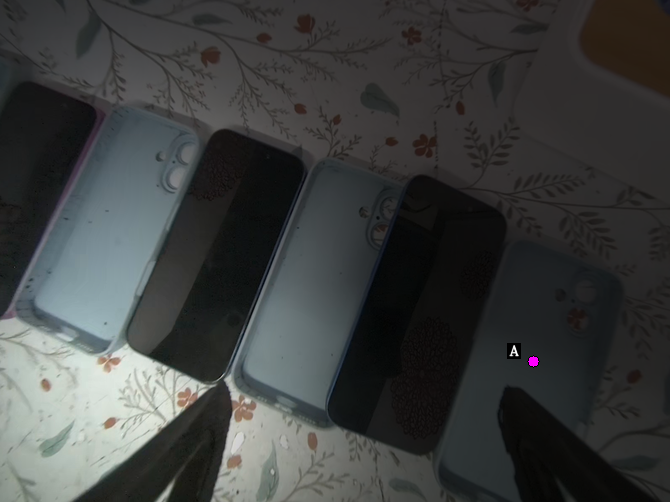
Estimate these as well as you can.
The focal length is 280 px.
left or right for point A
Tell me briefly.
Point A? right.

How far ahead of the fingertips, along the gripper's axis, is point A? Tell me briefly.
Around 0.067 m to go.

